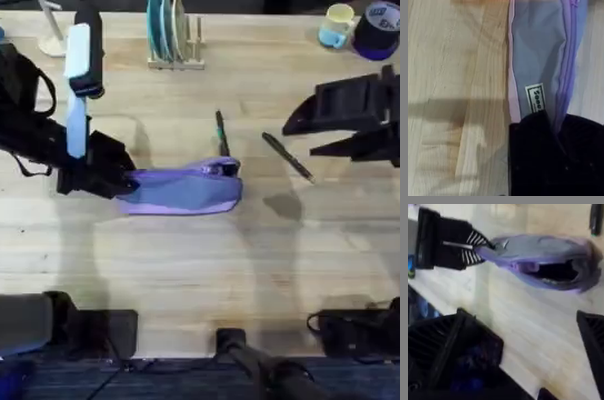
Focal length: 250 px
Of the bag at [550, 258] and the surface at [479, 368], which lies nearer to the camera?
The bag at [550, 258] and the surface at [479, 368] differ in depth, and the closer of them is the bag at [550, 258].

Range to the surface at [568, 282]?
The range from the camera to the surface at [568, 282] is 13.2 inches.

The surface at [455, 242] and the surface at [480, 351]: which one is nearer to the camera?
The nearer to the camera, of the surface at [455, 242] and the surface at [480, 351], is the surface at [455, 242].

Where along the depth axis is the surface at [559, 324], counting from the camera?
The image puts the surface at [559, 324] at a depth of 16.7 inches.

Estimate the camera's range to the surface at [412, 206].
In this image, the depth of the surface at [412, 206] is roughly 35.0 inches.

camera to the surface at [551, 349] distance pls
From where the picture was taken, the surface at [551, 349] is about 17.6 inches away.

